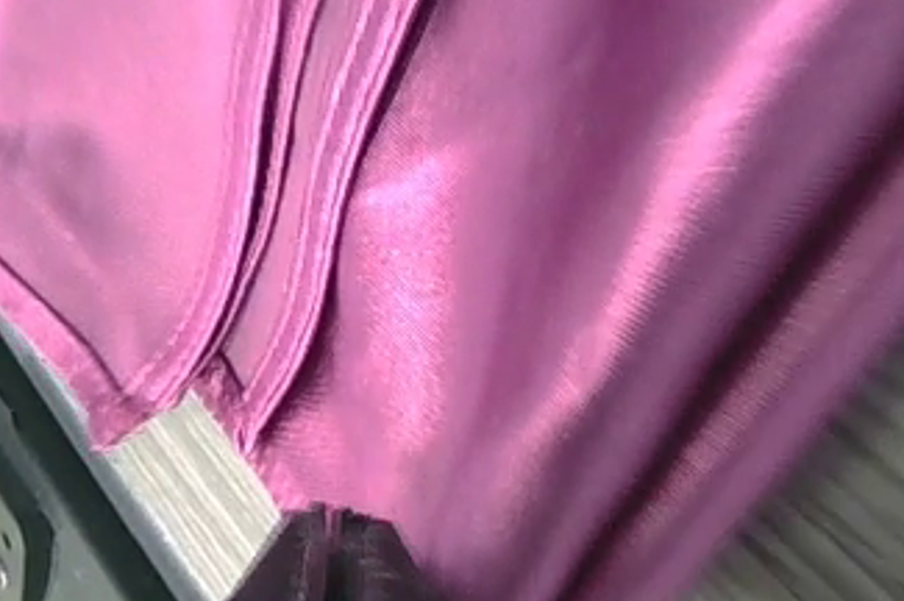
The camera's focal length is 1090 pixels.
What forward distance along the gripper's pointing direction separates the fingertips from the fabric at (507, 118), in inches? 0.8 in.
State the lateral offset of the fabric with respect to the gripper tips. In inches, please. Right 0.7 in.
